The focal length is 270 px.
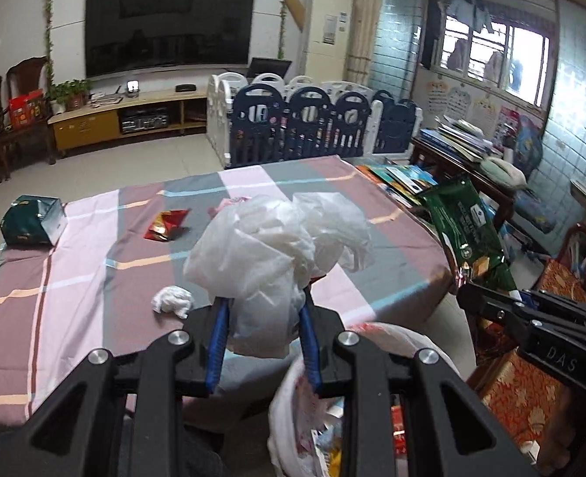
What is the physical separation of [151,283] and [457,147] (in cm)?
112.0

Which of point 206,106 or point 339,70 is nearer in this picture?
point 206,106

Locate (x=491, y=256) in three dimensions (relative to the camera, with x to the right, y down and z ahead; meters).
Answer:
(0.142, 0.015, 0.152)

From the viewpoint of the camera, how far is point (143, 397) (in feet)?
0.17

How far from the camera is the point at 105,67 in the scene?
161.4 centimetres

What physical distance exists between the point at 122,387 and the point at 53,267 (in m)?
0.47

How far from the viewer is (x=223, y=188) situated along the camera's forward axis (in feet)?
2.06

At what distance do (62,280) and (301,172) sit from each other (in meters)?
0.66

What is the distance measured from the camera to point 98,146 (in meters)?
1.84

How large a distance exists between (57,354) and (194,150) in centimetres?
196.2

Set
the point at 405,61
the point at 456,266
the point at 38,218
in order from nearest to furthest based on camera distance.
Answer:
1. the point at 456,266
2. the point at 38,218
3. the point at 405,61

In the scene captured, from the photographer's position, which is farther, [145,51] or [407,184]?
[145,51]

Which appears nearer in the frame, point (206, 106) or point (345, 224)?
point (345, 224)

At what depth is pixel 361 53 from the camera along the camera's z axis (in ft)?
7.75

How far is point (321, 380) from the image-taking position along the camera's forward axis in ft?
0.22

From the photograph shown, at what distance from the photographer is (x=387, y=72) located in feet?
7.99

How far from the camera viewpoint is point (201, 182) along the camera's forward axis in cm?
63.8

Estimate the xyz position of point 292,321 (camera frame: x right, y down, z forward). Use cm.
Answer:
(0.0, 3.1, 9.7)

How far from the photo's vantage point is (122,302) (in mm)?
337

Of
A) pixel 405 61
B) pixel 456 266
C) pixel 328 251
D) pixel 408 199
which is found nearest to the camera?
pixel 328 251

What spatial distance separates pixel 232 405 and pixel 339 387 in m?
0.30

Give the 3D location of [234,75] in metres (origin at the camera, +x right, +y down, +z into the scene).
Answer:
(-0.466, -1.372, 1.925)

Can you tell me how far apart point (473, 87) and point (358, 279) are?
360.3 centimetres
